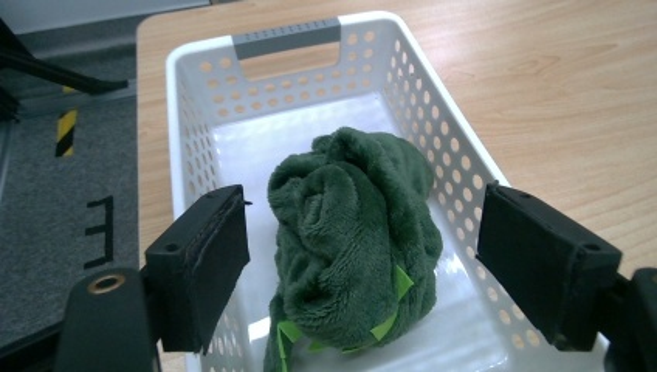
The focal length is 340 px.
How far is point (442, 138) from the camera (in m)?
0.22
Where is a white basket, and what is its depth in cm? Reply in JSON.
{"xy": [245, 121], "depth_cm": 29.1}
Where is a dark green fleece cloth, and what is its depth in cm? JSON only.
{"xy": [349, 189], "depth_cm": 15.3}
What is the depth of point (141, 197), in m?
0.26
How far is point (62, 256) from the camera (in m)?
0.84
